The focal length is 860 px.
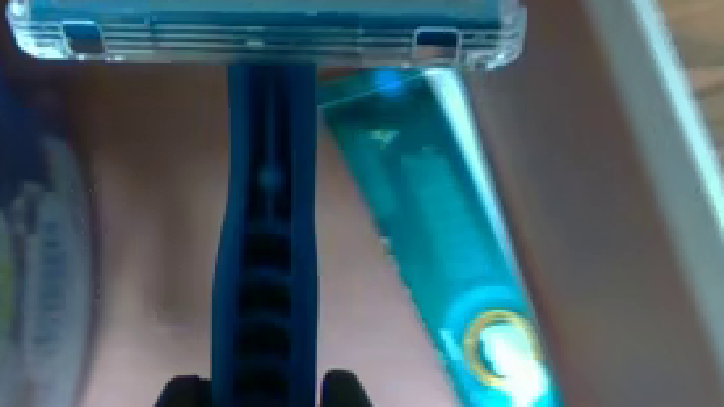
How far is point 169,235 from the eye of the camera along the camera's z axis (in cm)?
19.5

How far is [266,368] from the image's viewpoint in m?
0.086

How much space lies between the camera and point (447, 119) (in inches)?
7.66

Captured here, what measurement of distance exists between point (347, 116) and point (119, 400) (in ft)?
0.269

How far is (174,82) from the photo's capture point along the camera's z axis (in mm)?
199

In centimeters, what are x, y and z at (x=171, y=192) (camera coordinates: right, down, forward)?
(-4.5, -0.2, 19.6)

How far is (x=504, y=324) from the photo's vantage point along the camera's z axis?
0.184 meters

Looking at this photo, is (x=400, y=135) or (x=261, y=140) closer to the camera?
(x=261, y=140)

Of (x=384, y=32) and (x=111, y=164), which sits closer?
(x=384, y=32)

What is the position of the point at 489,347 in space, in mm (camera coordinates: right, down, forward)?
(25, 29, 183)

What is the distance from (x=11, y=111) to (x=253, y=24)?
0.221ft

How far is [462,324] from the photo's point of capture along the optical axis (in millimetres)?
185

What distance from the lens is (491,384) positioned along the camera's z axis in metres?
0.183

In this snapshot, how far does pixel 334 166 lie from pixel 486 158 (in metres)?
0.034

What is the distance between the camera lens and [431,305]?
189 mm

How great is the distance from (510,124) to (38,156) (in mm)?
98

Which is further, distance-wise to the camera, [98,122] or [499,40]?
[98,122]

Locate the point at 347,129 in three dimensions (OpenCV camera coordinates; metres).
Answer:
(-0.004, -0.017, 0.195)

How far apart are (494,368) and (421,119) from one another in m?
0.055

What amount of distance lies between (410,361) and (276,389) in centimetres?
11.5

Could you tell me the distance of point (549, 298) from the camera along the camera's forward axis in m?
0.192
